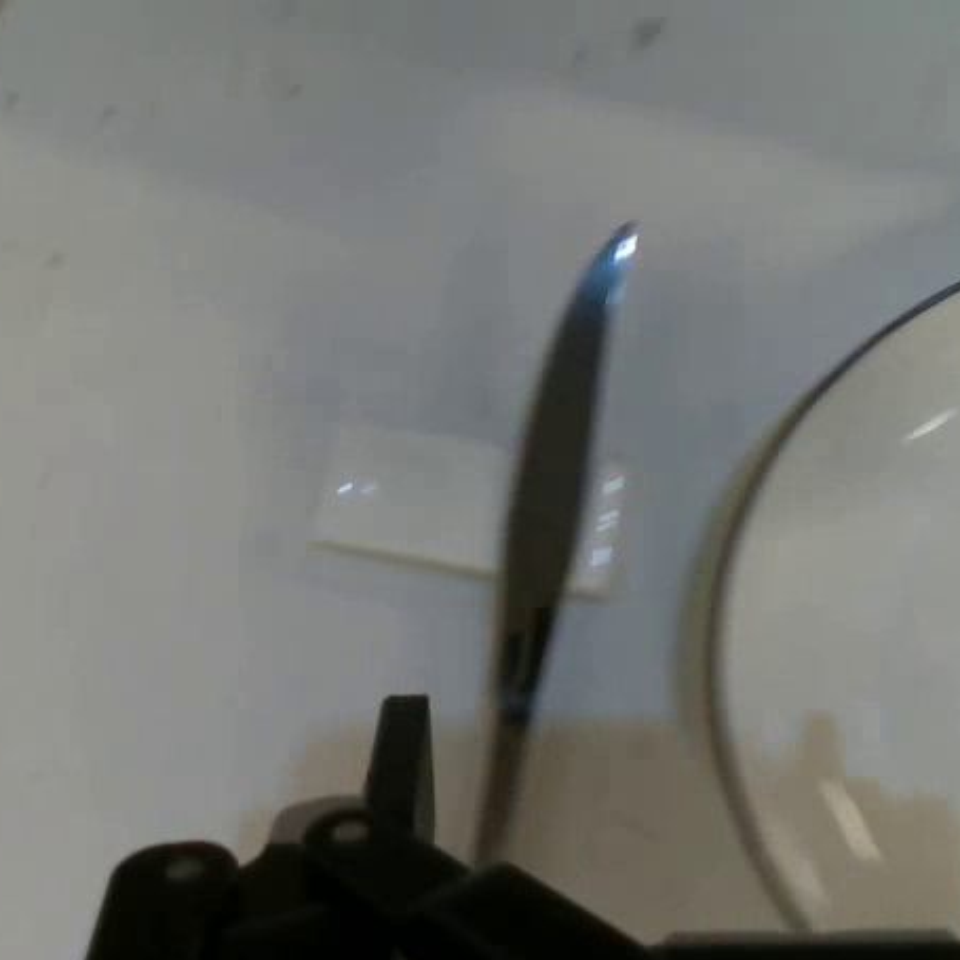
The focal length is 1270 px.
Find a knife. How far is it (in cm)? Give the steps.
Pixel: (547, 501)
Edge pixels: (505, 533), (575, 549)
Apparent size = √((575 - 505)² + (549 - 533)²) = 72 px
Actual size ≈ 1.8 cm
Distance from the camera = focal length × actual size / apparent size = 1270 × 1.8 / 72 = 31.8 cm
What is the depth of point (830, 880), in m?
0.27
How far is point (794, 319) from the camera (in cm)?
30.9
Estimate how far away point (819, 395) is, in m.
0.28
